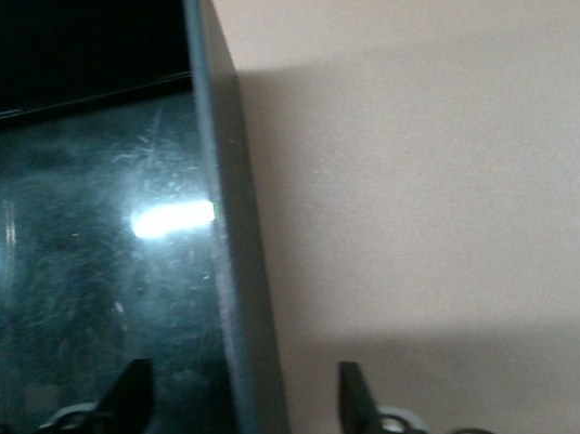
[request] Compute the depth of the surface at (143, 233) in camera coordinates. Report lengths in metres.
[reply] I'd estimate 0.216 metres.
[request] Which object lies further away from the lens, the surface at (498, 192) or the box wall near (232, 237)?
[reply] The surface at (498, 192) lies farther out.
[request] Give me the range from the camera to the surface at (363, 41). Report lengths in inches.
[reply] The camera is 8.6 inches from the surface at (363, 41).
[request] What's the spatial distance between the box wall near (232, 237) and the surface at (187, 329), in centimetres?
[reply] approx 11.4 centimetres
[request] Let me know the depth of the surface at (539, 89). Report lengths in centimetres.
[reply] Roughly 20.2 centimetres.
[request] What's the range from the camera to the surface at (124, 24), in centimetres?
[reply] Looks like 17.2 centimetres.
